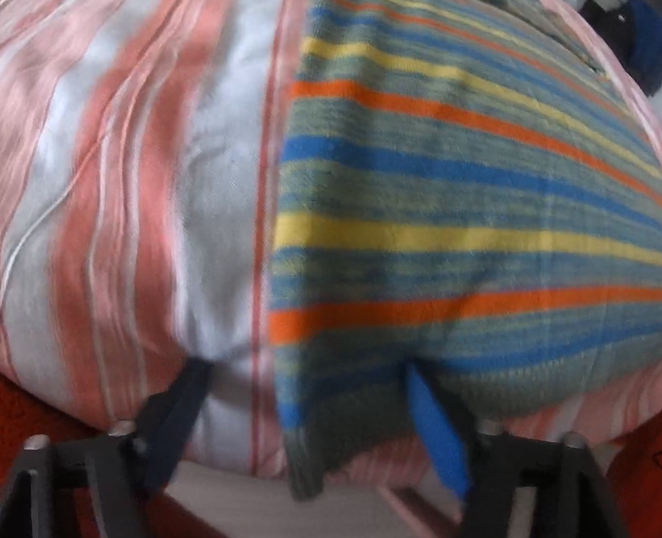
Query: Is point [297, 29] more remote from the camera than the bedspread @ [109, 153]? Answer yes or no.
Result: yes
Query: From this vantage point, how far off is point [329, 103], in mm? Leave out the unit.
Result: 100
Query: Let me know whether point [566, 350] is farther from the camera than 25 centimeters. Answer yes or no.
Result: no
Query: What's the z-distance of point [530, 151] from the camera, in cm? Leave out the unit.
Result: 11.8
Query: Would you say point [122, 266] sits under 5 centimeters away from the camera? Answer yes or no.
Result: no
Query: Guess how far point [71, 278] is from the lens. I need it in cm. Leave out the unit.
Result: 7.9
